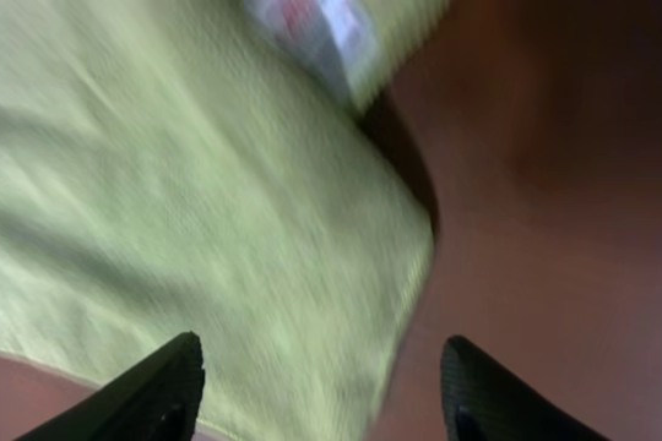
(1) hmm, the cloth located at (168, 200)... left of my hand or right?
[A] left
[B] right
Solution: A
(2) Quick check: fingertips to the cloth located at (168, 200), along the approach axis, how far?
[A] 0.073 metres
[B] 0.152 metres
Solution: A
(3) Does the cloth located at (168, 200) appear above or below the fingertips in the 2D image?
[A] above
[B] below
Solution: A
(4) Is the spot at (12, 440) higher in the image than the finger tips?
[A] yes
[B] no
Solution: B
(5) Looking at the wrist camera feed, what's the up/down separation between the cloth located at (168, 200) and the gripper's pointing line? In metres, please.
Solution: 0.013 metres up
